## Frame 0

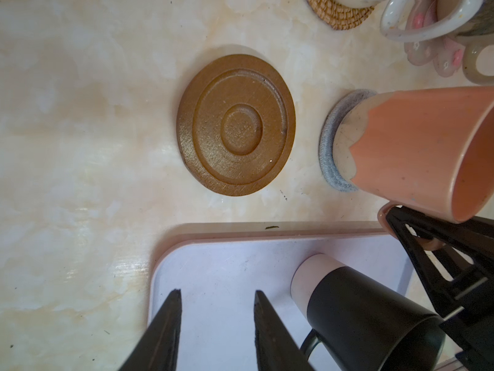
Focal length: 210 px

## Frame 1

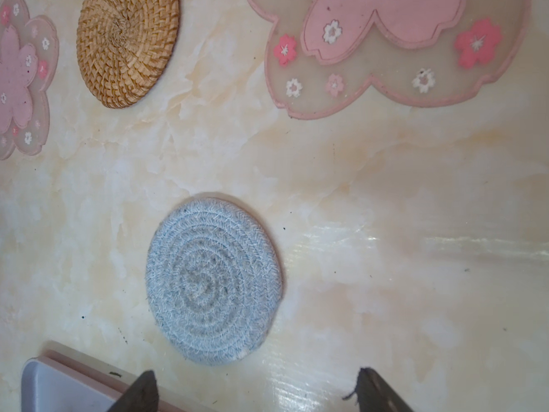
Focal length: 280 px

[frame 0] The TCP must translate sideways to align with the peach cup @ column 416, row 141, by 14.4 cm to the right.
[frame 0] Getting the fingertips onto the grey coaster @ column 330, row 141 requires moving 12.2 cm to the right, 2.6 cm up and 15.0 cm forward.
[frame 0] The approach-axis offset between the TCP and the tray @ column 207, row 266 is 8.5 cm.
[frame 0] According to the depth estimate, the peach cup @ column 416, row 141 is 14.8 cm from the camera.
